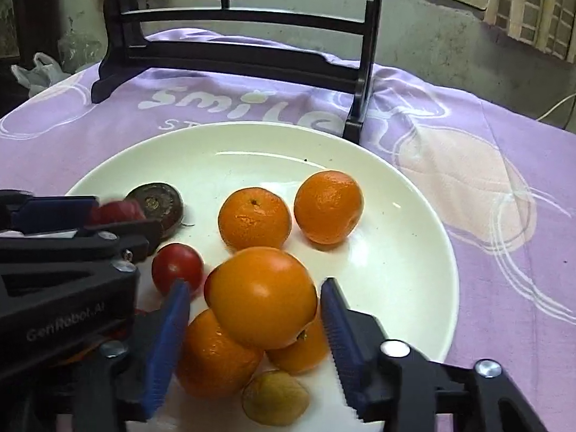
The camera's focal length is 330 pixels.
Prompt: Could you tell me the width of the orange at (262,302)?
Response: 4 cm

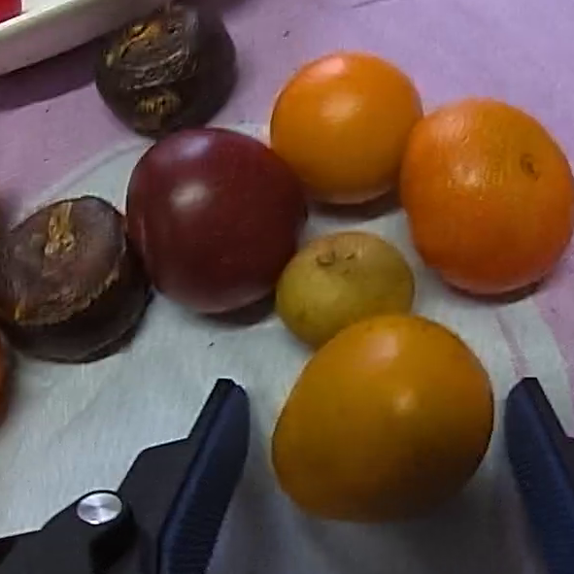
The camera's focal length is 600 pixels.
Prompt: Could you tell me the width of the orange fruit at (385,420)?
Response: 3 cm

